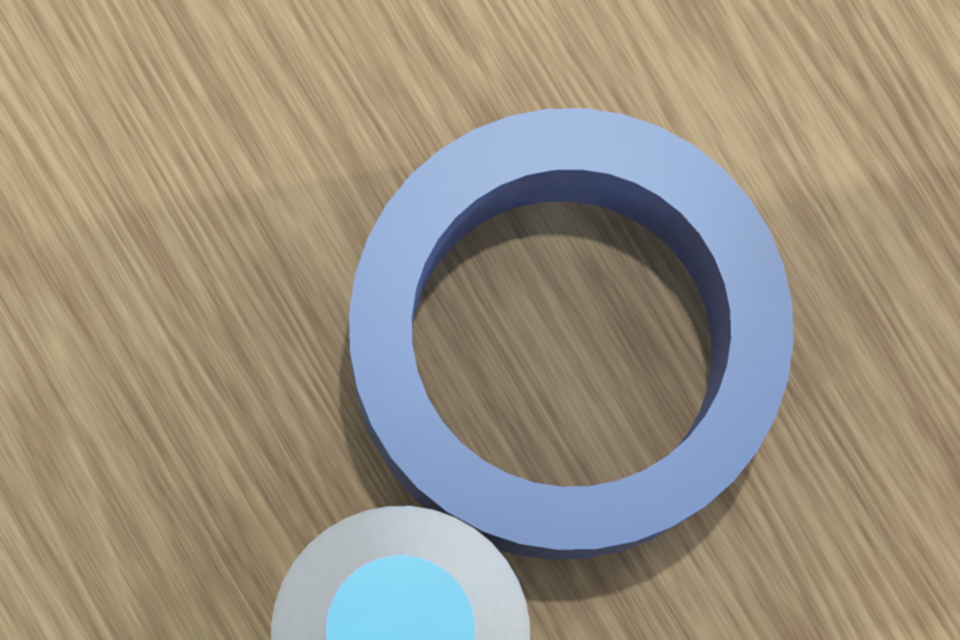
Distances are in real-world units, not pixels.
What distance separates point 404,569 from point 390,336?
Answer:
Approx. 12.0 cm
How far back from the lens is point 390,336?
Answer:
Approx. 75.5 cm
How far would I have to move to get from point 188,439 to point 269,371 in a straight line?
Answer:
Approx. 2.6 cm
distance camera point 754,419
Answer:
Approx. 75.5 cm
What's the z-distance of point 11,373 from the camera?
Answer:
Approx. 80.0 cm
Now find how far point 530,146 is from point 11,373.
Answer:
Approx. 14.6 cm
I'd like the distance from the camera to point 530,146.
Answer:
Approx. 76.2 cm
